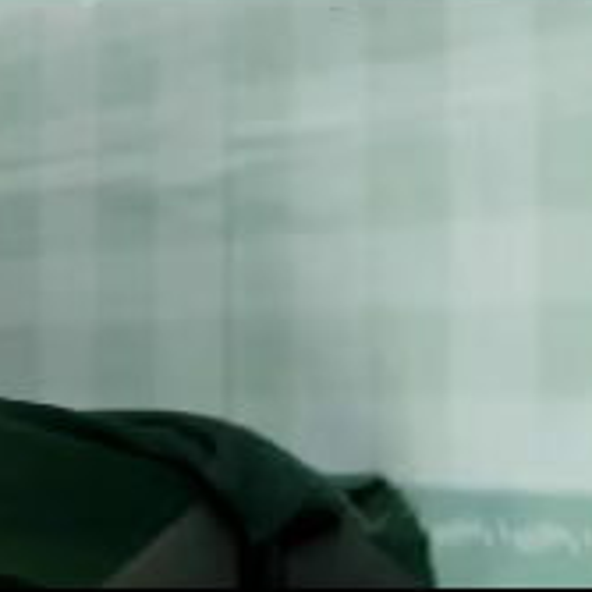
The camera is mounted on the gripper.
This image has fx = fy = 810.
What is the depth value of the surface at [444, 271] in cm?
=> 39.0
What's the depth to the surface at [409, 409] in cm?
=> 39.0
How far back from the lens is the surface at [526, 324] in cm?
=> 37.5
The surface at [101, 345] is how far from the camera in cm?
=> 45.8
